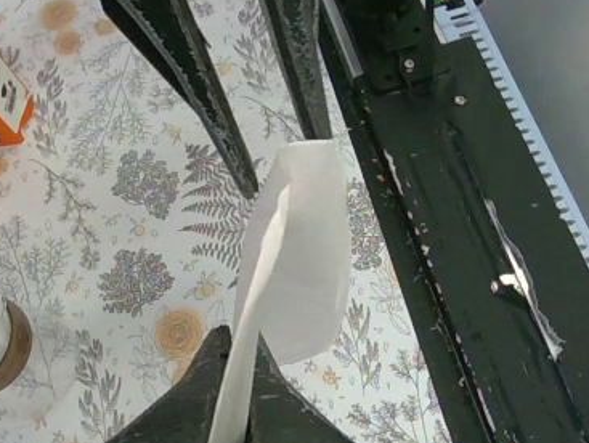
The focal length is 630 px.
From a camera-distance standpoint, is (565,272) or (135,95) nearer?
(565,272)

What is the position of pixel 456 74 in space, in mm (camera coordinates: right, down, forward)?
(139, -127, 569)

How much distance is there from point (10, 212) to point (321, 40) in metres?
0.325

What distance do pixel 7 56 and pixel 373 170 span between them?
14.75 inches

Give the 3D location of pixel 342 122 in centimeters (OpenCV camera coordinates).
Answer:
(4.1, -8.5, 56.2)

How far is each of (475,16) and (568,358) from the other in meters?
0.316

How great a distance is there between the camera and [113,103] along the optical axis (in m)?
0.580

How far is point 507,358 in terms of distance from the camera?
471mm

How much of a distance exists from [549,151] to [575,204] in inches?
1.97

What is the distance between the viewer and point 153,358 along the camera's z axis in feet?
1.585

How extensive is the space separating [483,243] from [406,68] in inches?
6.63

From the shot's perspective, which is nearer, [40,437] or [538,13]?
[40,437]

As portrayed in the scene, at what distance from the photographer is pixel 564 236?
505mm

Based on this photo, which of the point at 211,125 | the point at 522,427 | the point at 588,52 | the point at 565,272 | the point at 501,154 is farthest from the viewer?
the point at 588,52

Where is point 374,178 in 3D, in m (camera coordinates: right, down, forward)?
(0.067, -0.036, 0.549)

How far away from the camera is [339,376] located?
0.473m

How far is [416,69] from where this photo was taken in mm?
563

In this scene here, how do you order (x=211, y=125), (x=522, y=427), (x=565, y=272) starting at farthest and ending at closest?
(x=565, y=272) > (x=522, y=427) > (x=211, y=125)

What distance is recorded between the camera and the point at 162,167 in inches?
21.69

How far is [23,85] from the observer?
568 millimetres

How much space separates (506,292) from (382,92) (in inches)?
7.96

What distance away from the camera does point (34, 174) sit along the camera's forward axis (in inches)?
21.83

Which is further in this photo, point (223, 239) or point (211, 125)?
point (223, 239)
